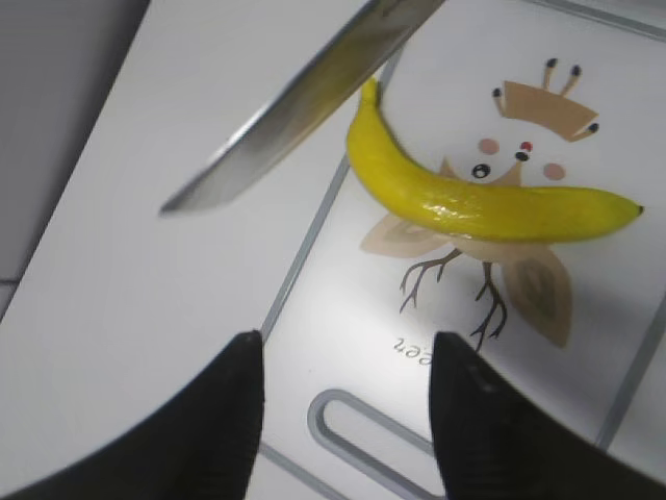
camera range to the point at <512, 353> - 32 centimeters
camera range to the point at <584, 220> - 29 centimeters
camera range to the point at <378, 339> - 34 centimeters
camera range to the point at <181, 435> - 8 centimeters
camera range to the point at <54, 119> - 40 centimeters
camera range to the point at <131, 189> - 41 centimeters
